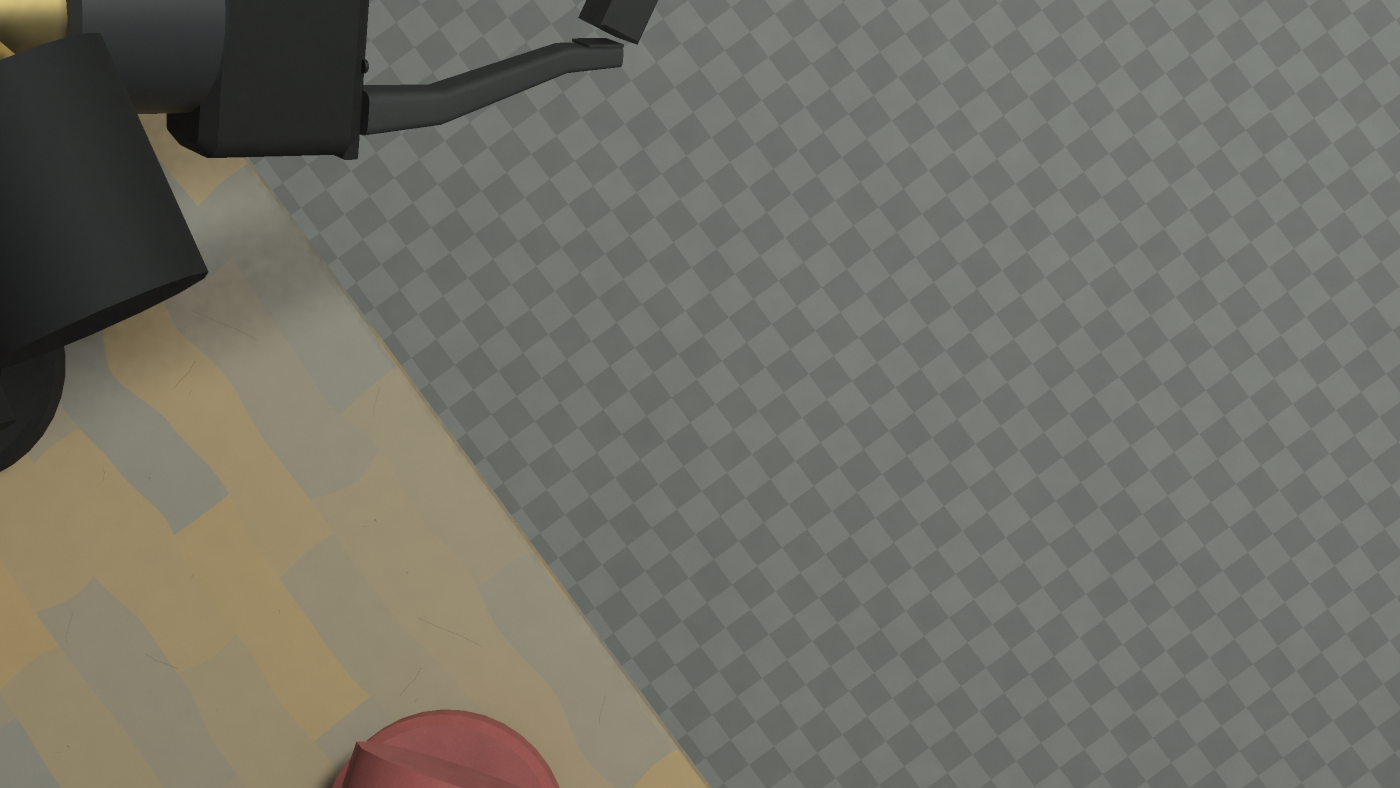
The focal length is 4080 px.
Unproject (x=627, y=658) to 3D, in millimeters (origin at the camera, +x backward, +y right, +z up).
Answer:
(-2492, -44, -162)

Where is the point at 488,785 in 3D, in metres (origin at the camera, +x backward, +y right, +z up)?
(-1.494, -0.077, -0.143)

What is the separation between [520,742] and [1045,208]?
3.069ft

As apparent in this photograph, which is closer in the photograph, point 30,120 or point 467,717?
point 30,120

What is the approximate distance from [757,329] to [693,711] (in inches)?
9.31

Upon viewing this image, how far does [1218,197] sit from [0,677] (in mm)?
1048

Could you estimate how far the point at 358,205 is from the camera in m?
2.49

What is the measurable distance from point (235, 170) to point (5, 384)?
0.13 metres

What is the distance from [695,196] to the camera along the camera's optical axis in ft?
8.18

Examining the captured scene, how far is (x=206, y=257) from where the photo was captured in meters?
1.67

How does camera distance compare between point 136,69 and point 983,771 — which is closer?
point 136,69

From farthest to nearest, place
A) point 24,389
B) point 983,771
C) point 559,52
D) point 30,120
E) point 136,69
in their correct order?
point 983,771, point 24,389, point 559,52, point 136,69, point 30,120

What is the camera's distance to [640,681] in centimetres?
249.2

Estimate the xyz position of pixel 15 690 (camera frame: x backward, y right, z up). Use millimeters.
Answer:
(-1669, -280, -121)

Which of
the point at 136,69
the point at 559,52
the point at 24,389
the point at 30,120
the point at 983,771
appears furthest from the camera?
the point at 983,771

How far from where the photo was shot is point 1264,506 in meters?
2.49

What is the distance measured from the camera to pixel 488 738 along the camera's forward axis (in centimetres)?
163.4

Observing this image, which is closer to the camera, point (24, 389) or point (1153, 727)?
point (24, 389)

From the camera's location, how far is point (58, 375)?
64.86 inches

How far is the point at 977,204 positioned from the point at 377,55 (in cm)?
37.8

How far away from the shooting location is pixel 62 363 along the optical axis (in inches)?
65.25

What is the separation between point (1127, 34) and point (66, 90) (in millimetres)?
1339

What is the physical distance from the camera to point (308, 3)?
1.38 m
